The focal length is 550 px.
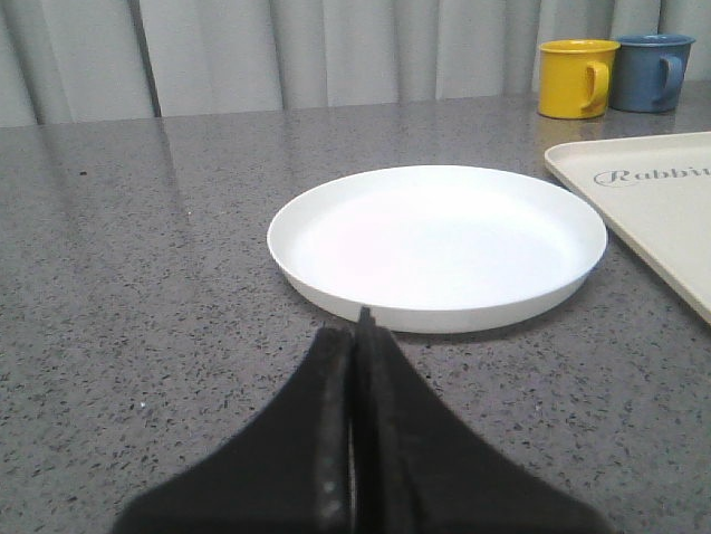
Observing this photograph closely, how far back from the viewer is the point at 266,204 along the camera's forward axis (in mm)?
408

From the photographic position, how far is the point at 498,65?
2.210 ft

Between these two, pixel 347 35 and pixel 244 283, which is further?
pixel 347 35

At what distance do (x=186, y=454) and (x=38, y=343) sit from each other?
0.117 meters

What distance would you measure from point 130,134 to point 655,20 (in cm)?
64.0

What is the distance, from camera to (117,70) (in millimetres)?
652

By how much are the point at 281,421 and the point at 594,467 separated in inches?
5.64

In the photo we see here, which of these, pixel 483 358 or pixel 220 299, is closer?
pixel 483 358

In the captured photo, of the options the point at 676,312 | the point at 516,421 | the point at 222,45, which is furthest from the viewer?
the point at 222,45

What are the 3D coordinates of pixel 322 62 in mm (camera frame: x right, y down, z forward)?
(-41, -252, 665)

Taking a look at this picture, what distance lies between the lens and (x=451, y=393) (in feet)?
0.714

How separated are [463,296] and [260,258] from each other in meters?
0.126

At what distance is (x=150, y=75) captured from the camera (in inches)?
26.57

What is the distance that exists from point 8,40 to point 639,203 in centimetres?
69.2

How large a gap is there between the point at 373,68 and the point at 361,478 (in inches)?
24.89

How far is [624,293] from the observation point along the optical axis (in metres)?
0.275

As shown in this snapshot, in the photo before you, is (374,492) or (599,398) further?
(599,398)

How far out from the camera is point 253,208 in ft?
1.320

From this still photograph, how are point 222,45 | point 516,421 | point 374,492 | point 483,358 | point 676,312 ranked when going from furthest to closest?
point 222,45, point 676,312, point 483,358, point 516,421, point 374,492

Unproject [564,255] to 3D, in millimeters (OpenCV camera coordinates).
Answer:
(116, -7, 305)

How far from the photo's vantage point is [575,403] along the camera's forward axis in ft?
0.688

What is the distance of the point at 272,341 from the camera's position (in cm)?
25.5

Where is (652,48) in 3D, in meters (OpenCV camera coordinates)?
(0.291, -0.214, 0.532)
